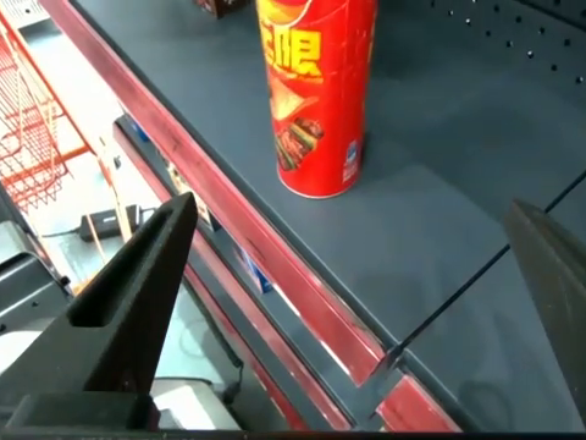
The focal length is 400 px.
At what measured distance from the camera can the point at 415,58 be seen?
0.414 metres

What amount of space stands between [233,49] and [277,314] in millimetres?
427

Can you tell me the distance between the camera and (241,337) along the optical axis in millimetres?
1047

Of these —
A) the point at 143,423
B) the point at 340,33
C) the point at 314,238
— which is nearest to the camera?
the point at 143,423

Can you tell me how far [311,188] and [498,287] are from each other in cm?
14.9

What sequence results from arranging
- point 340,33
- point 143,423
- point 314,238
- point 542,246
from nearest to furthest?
point 143,423
point 542,246
point 340,33
point 314,238

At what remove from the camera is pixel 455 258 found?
277mm

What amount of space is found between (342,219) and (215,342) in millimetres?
919

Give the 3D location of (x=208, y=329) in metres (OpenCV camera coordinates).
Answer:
(-0.234, 0.305, 1.143)

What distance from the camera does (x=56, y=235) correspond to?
1.396 m

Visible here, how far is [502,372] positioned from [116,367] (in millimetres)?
233

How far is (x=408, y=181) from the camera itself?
0.320 metres

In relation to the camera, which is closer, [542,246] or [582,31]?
[542,246]

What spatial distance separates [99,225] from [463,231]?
1.312 m

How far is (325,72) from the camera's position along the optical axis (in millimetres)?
215

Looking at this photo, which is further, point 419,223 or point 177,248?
point 419,223

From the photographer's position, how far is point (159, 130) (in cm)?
40.4

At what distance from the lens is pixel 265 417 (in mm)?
1011

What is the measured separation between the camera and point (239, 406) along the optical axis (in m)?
1.031

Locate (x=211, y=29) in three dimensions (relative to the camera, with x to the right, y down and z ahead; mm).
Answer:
(-94, -223, 474)

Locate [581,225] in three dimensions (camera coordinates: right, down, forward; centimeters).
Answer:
(21.9, 0.4, 28.6)

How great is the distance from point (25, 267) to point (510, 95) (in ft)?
1.641
